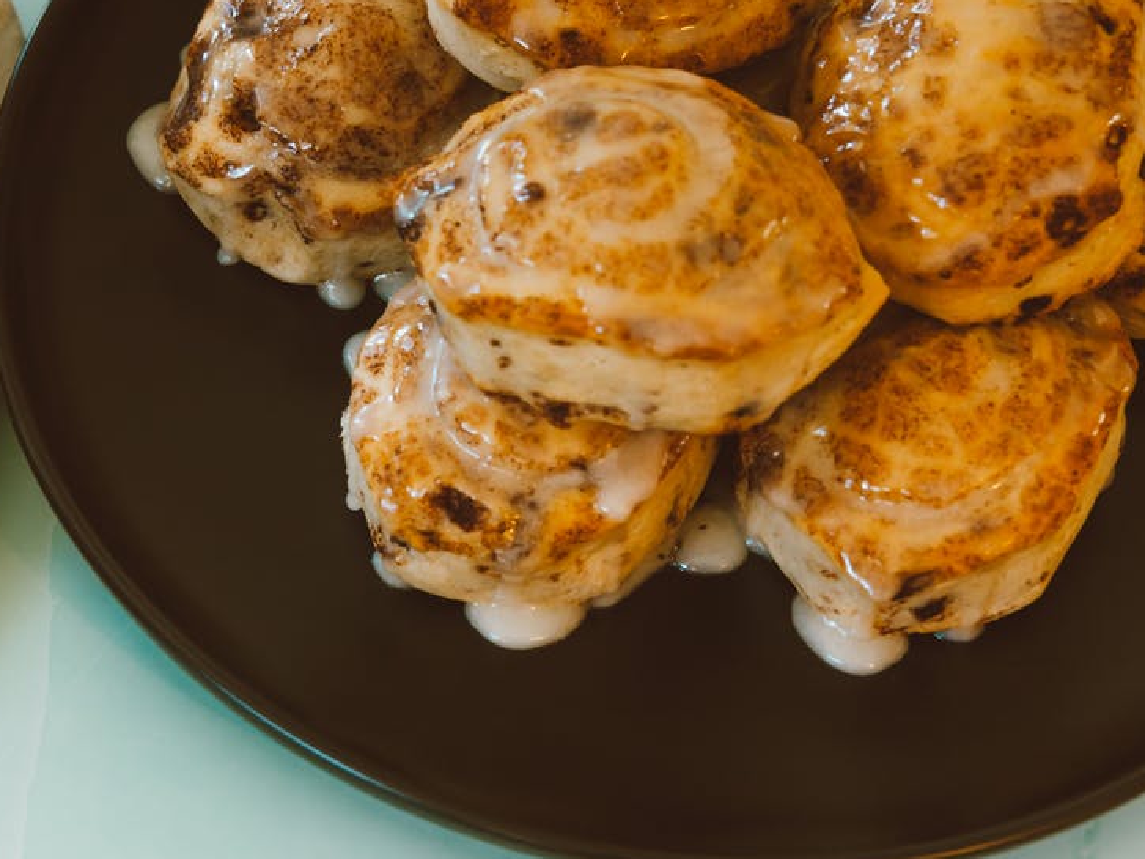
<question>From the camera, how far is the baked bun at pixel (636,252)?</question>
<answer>0.381 metres</answer>
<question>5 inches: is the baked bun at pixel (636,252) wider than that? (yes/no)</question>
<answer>no</answer>
